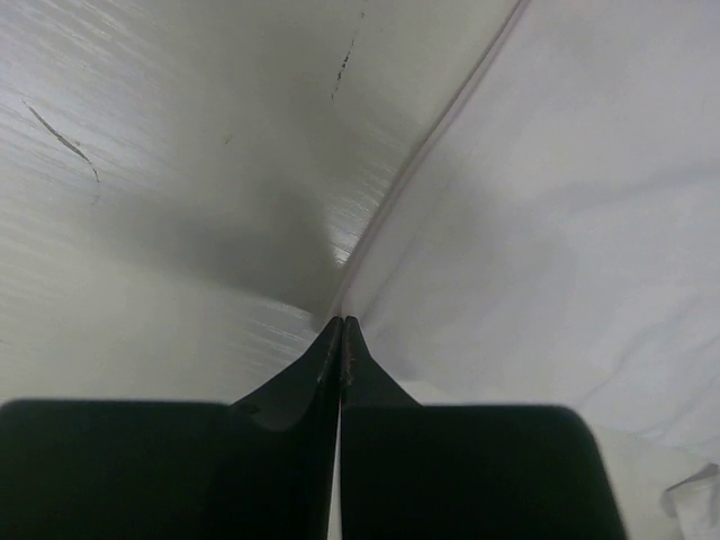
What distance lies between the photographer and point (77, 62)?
94mm

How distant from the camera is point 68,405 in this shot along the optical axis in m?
0.03

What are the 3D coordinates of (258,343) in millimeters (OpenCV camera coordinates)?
(-35, 24, 152)

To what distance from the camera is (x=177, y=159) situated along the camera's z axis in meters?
0.11

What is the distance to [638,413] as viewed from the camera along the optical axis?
9.87 inches

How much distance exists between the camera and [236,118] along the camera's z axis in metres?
0.11

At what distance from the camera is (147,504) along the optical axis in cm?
3.0

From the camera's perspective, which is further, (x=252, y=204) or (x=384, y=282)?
(x=384, y=282)

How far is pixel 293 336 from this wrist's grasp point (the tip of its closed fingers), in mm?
19

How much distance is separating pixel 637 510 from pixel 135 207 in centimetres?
41.8

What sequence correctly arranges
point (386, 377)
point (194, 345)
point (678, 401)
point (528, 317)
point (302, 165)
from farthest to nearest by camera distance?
point (678, 401)
point (528, 317)
point (194, 345)
point (302, 165)
point (386, 377)

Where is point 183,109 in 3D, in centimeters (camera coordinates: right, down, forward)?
(-4.2, -3.9, 10.4)

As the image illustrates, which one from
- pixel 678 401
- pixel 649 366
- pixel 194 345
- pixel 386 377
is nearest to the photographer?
pixel 386 377

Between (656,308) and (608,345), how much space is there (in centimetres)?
2.6

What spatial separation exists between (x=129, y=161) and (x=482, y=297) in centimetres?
12.2

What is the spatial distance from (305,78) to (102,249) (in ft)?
0.23

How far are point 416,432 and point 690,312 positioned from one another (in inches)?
8.91

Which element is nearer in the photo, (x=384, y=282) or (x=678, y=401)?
(x=384, y=282)

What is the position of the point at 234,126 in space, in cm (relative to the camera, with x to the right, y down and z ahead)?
(-3.1, -3.6, 10.9)

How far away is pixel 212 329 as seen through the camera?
0.471 ft

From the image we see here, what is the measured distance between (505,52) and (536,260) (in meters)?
0.07

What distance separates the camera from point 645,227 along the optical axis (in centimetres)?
16.3

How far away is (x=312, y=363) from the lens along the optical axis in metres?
0.10

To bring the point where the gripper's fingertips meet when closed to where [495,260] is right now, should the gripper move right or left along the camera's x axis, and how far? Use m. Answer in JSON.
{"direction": "right", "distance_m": 0.054}

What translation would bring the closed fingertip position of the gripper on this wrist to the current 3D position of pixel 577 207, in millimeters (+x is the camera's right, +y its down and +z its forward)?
(80, -39, 0)

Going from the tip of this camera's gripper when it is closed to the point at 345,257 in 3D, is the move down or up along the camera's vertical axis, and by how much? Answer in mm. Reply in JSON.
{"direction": "up", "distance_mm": 22}

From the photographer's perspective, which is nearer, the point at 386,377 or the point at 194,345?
the point at 386,377
